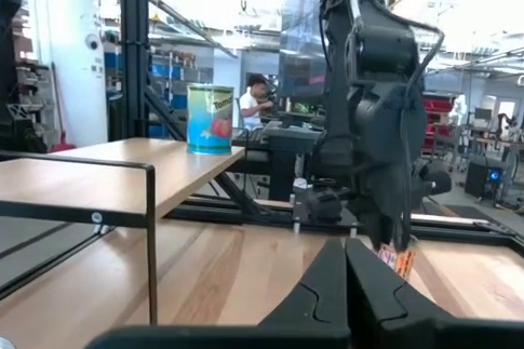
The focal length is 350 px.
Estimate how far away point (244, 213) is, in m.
0.670
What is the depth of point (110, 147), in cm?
48.8
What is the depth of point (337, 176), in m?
0.640
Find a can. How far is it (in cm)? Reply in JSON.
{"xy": [209, 97], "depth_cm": 48.8}
